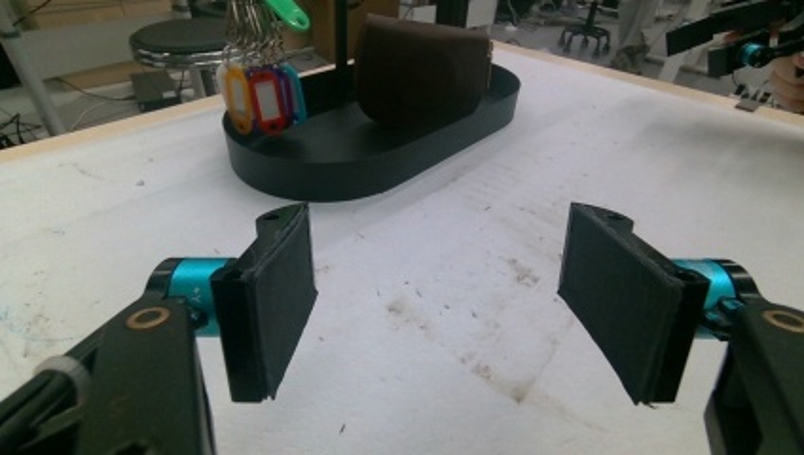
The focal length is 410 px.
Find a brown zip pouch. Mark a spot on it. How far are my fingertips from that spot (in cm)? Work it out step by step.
Where the fingertips would meet: at (437, 254), depth: about 11.4 cm
Brown zip pouch: at (423, 61), depth: about 32.2 cm
Forward = object depth - fingertip depth = 32.2 - 11.4 = 20.8 cm
Right of the fingertips: about 0.7 cm
Down from the fingertips: about -13.8 cm
Straight-line distance = sqrt(forward^2 + right^2 + down^2) = sqrt(20.8^2 + 0.7^2 + (-13.8)^2) = 25.0 cm
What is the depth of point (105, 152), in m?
0.314
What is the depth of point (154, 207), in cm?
26.1
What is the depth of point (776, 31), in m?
0.334
